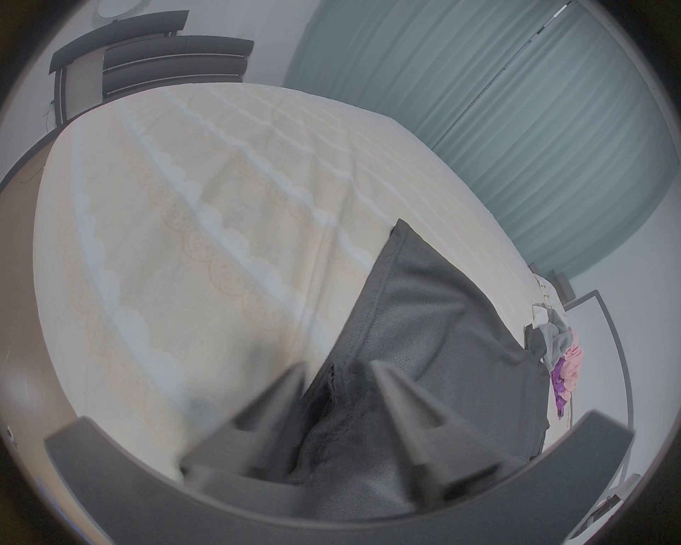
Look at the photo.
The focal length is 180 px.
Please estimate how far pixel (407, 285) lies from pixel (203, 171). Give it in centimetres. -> 20.1
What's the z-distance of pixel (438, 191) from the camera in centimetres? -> 40.8
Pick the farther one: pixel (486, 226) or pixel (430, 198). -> pixel (486, 226)
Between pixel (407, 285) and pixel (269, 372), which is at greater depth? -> pixel (407, 285)
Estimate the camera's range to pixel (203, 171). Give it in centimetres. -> 12.0
